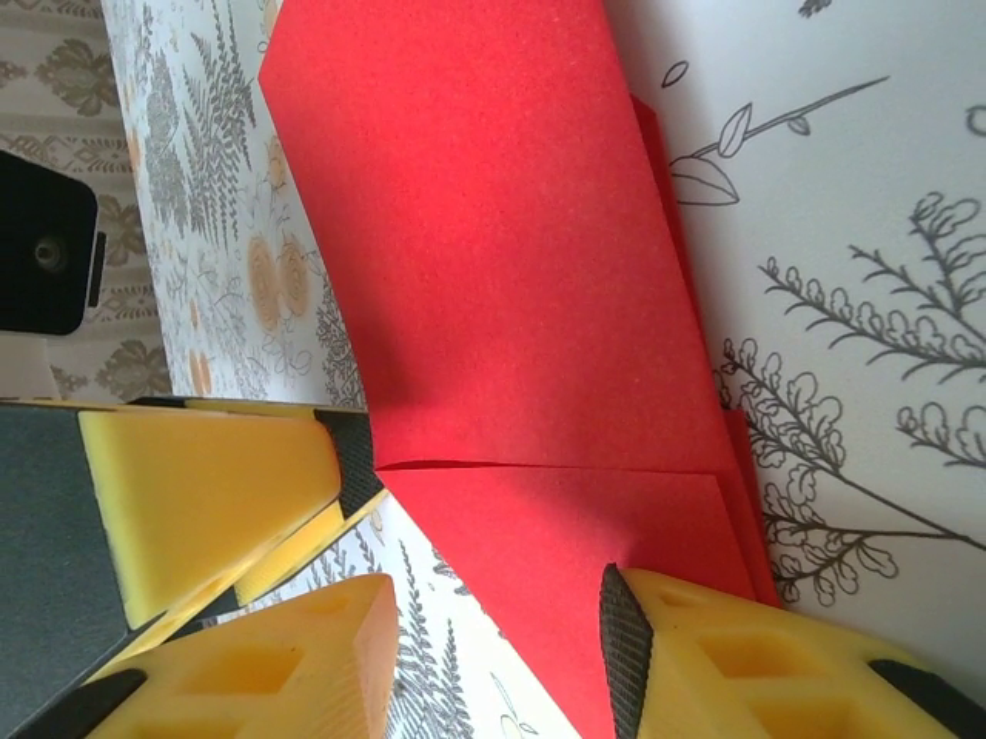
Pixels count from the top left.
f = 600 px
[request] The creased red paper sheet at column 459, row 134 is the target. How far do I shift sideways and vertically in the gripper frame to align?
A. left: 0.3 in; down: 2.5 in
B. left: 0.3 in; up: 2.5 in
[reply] B. left: 0.3 in; up: 2.5 in
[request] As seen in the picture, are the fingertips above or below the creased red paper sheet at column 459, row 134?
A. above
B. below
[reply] B. below
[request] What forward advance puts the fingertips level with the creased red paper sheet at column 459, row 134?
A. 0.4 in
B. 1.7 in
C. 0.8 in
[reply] B. 1.7 in
